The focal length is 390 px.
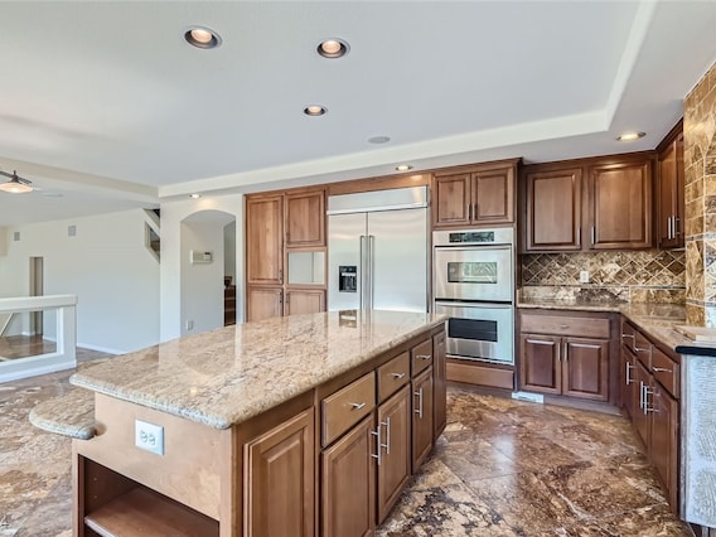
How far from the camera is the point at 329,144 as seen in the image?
3527mm

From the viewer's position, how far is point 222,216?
17.9ft

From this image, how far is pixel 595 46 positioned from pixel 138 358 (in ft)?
8.44

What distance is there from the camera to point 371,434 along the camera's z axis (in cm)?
162

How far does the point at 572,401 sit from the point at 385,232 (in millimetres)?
2306

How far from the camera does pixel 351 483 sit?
4.84 ft

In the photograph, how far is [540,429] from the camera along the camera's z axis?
301cm

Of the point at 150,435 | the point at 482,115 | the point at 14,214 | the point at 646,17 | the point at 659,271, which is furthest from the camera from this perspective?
the point at 14,214

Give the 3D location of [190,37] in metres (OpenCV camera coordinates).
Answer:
(-0.82, -1.13, 1.86)

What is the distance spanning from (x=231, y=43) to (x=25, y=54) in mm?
1102

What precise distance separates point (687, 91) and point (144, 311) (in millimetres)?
6442

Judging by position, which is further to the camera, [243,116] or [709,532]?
[243,116]

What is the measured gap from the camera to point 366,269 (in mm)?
4200

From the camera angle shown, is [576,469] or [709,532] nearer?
[709,532]

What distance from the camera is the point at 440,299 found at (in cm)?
387

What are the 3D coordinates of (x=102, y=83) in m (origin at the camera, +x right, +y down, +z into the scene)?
(-1.55, -1.12, 2.29)

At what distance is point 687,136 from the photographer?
7.94 ft

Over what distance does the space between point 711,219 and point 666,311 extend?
3.75 feet

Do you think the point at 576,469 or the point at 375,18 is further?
the point at 576,469

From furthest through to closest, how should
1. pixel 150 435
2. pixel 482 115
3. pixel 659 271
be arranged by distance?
pixel 659 271
pixel 482 115
pixel 150 435

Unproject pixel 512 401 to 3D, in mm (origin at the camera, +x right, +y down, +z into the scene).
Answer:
(1404, 1214, 3611)

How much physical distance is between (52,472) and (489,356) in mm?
3451

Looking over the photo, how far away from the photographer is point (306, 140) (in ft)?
11.2
